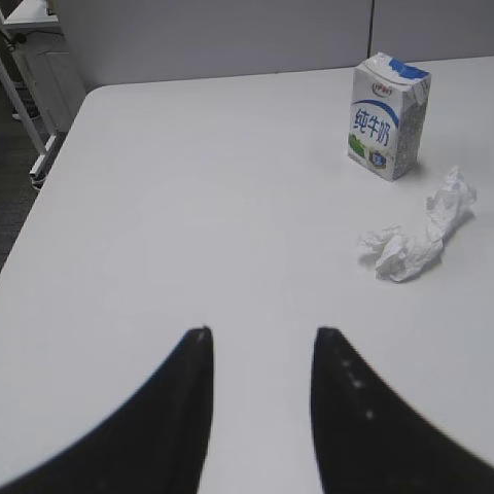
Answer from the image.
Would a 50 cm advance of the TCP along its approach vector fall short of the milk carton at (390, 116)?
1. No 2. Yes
1

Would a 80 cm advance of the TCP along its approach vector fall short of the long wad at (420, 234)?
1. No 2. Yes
1

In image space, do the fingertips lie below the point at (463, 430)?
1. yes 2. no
2

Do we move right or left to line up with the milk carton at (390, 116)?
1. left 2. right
2

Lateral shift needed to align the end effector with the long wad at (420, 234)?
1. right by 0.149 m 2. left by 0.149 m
1

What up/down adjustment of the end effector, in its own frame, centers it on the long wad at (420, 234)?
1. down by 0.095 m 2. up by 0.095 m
1

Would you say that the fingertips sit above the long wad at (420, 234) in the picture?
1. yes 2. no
2

